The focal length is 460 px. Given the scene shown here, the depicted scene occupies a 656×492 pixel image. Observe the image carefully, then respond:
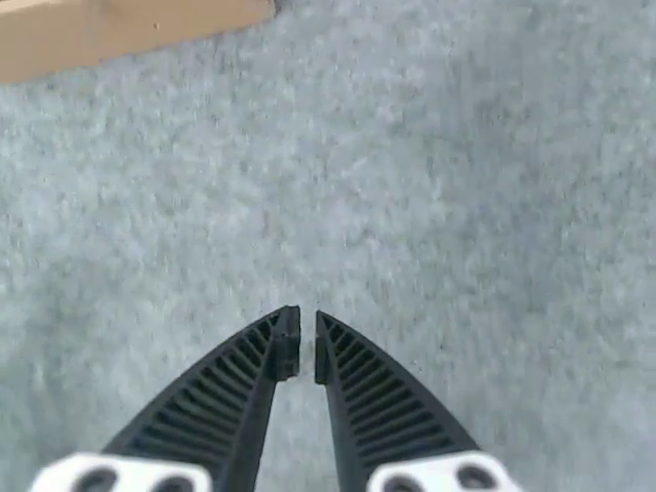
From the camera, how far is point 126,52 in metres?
0.295

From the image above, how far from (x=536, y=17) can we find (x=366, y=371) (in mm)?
269

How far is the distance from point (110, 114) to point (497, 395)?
0.979ft

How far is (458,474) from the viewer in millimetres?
75

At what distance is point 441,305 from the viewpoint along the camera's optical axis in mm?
283

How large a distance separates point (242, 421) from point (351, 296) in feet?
0.651

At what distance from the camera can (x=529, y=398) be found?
0.918 ft

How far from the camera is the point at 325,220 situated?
28.8cm

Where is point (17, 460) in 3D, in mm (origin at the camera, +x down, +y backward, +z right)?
(137, -293, -205)

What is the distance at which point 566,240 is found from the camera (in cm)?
28.1

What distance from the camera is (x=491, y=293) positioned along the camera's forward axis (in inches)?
11.11

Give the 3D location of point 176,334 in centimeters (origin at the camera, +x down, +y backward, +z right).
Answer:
(5.5, -29.1, -10.1)

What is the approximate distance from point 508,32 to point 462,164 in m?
0.085

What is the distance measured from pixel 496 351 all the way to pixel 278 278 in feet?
0.462

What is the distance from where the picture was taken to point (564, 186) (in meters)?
0.281

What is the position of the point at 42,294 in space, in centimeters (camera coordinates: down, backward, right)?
(3.1, -29.5, -18.8)

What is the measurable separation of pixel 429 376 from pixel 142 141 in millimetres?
232

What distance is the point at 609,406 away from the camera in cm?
27.8
